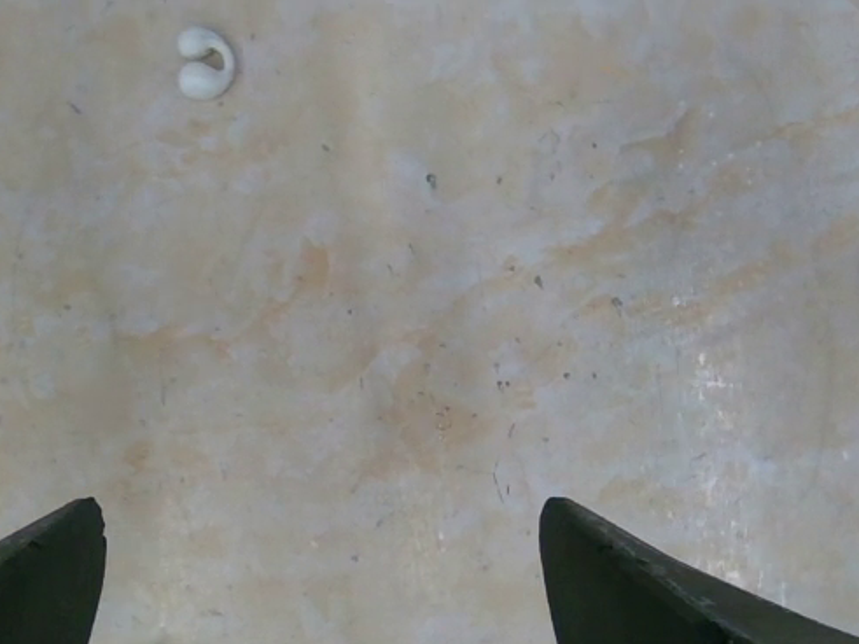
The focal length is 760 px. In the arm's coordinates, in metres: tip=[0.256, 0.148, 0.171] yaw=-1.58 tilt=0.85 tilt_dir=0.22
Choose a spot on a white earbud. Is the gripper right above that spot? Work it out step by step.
White earbud: at (200, 42)
Spot straight below the gripper: (427, 441)
Offset right in the picture: about -0.088 m
Offset up in the picture: about 0.157 m
Picture right, in the arm's axes = (cos(yaw), sin(yaw)) = (cos(-1.58), sin(-1.58)) = (-0.009, -1.000)
Picture up, in the arm's axes = (-sin(yaw), cos(yaw)) = (1.000, -0.009)
Move = offset right * picture right + offset up * picture up = -0.088 * (-0.009, -1.000) + 0.157 * (1.000, -0.009) = (0.158, 0.087) m
Goal = tip + move = (0.256, 0.148) + (0.158, 0.087) = (0.414, 0.235) m
Distance to move = sqrt(0.158^2 + 0.087^2) = 0.180 m
Lined up (within 0.02 m)? 0.180 >= 0.02, so no
